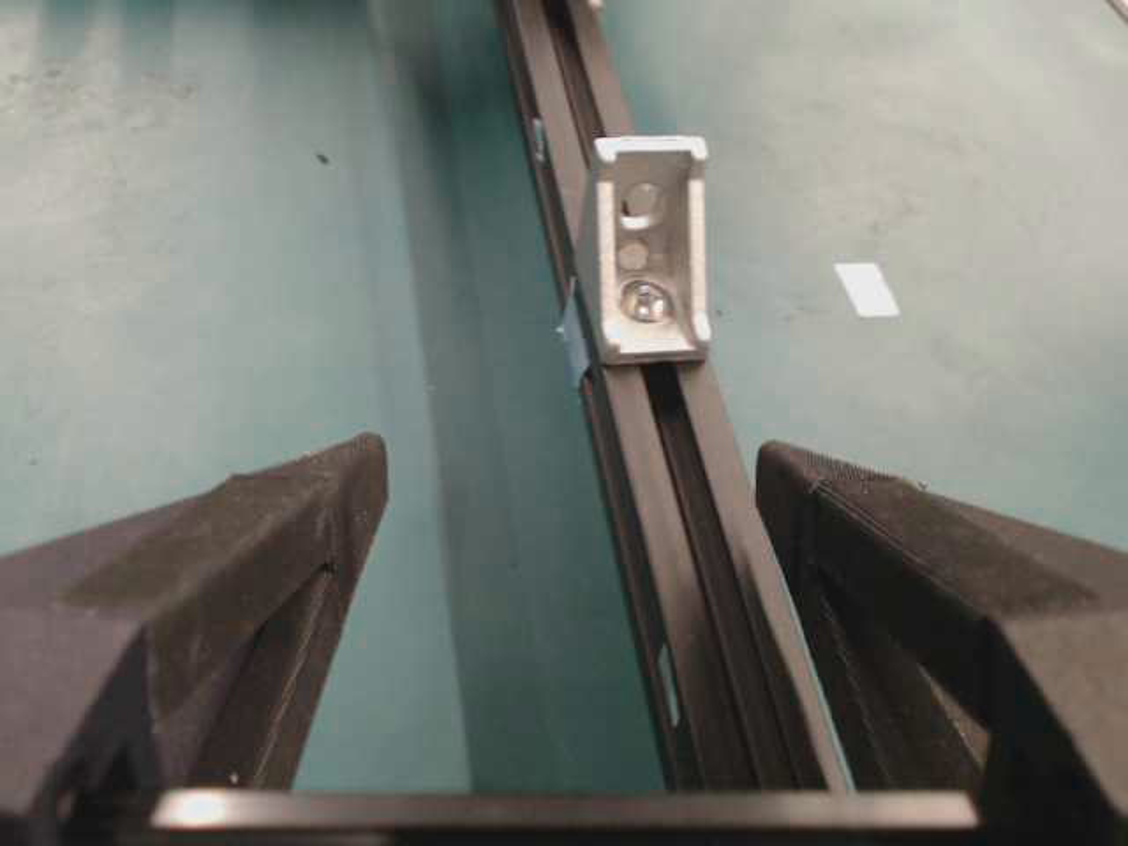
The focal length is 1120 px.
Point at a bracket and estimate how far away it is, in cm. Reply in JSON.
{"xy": [651, 249], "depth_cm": 20.3}
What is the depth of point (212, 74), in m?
0.297
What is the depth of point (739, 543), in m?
0.170
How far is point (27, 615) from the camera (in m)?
0.091
